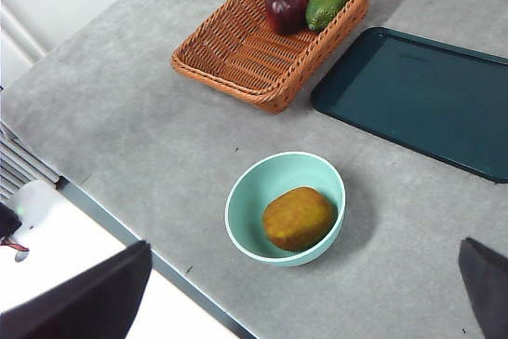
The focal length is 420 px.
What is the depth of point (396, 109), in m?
0.501
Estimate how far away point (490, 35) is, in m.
0.540
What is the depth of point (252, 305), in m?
0.408
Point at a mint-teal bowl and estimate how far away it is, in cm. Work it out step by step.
Location: (282, 171)
Opposite edges: (225, 209), (344, 209)
Size in the image = 344 - 225 = 119 px
True size ≈ 11.7 cm
Distance = focal length × true size / size in the image = 420 × 11.7 / 119 = 41.3 cm
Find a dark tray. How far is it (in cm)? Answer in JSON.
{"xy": [478, 111], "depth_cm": 47.2}
